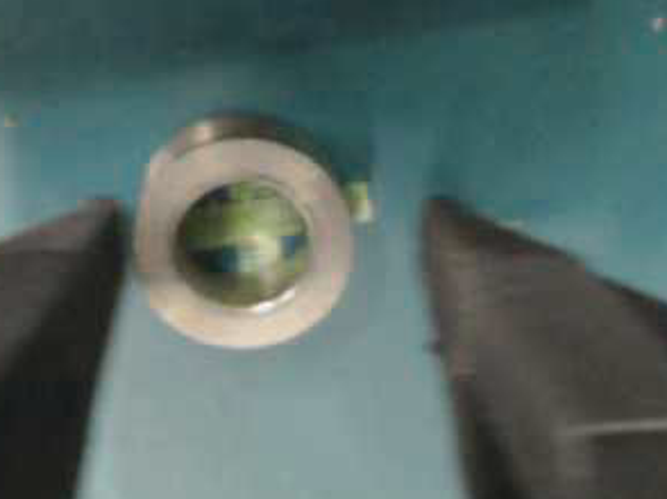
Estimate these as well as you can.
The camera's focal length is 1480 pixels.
The camera is separated from the washer at (243, 234) by 17.4 centimeters.
From where the picture was taken, point (212, 305) is about 17.1 centimeters away.
The depth of point (198, 259) is 17.4 centimeters.
